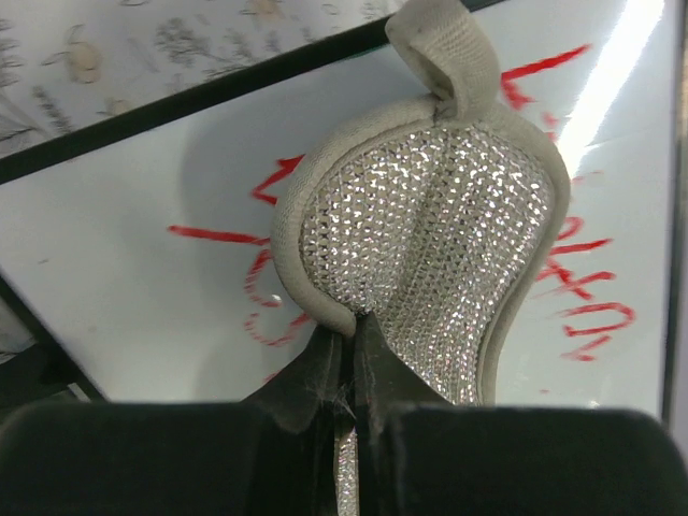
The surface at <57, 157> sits 12 cm from the camera.
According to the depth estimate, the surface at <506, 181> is 13 cm from the camera.
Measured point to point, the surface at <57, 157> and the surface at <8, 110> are 5 cm apart.
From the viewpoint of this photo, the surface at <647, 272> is 16 cm away.
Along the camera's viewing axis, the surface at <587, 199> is 14 cm out.
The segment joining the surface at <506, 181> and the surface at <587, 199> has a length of 3 cm.
